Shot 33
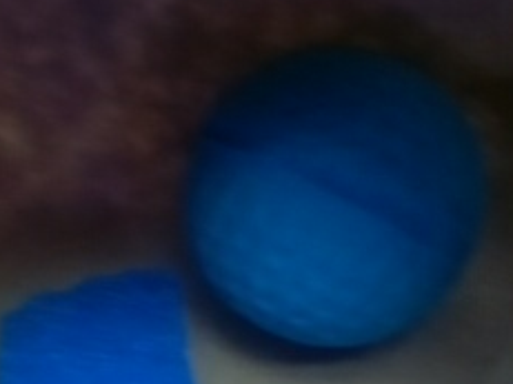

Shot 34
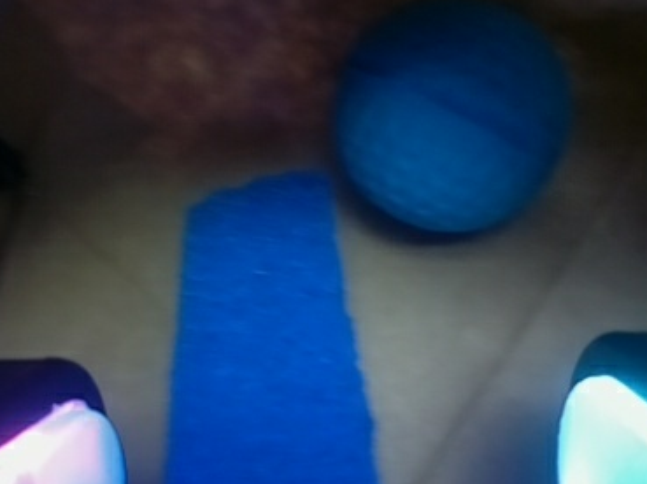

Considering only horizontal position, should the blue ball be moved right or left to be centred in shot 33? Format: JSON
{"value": "left"}
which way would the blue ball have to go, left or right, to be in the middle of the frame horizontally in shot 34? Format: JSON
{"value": "left"}
